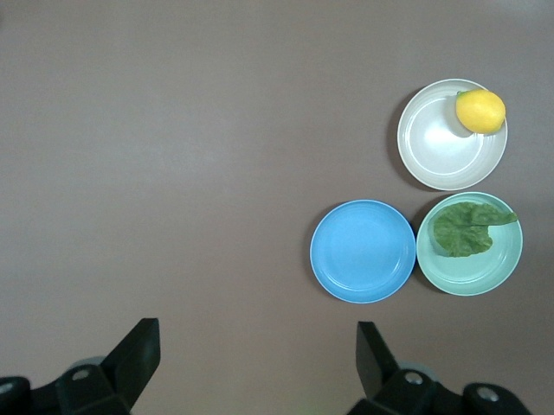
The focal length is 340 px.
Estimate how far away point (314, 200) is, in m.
0.639
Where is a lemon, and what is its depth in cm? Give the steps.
Position in the image: (479, 108)
Opposite edges: (480, 89), (480, 132)
Span in the image = 132 - 89 = 43 px
Real span ≈ 7.2 cm
Distance = focal length × real span / span in the image = 340 × 7.2 / 43 = 56.9 cm
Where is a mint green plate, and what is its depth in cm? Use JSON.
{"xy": [473, 274], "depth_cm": 64.1}
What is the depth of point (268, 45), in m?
0.609
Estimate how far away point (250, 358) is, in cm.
67.6
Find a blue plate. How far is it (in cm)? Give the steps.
Position in the image: (362, 250)
Opposite edges: (311, 251), (415, 251)
Span in the image = 415 - 311 = 104 px
Real span ≈ 19.4 cm
Distance = focal length × real span / span in the image = 340 × 19.4 / 104 = 63.4 cm
